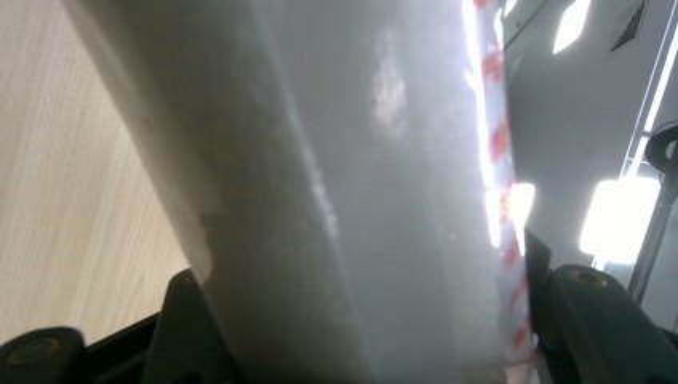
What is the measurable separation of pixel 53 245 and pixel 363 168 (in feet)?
0.583

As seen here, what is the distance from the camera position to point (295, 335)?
0.192 feet

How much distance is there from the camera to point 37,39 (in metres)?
0.139

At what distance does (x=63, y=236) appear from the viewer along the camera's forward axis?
0.164m

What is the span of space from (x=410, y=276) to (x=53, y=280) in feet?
0.609

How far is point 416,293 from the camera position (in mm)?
60

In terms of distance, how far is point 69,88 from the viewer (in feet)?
0.497

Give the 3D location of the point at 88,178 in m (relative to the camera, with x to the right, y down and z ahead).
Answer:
(-0.123, -0.007, 0.169)

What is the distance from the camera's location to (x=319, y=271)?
5.5 cm

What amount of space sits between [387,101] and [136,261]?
21.4 cm

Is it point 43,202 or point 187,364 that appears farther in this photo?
point 43,202

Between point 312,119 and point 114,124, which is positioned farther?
point 114,124

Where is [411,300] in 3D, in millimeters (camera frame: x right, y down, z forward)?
(13, 19, 61)

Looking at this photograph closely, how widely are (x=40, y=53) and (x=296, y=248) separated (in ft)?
0.518

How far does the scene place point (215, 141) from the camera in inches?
1.90

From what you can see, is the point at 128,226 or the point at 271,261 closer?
the point at 271,261

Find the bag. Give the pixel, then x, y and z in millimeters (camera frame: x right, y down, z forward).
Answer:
[344,192], at (1, 0, 53)

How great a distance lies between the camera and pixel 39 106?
143mm
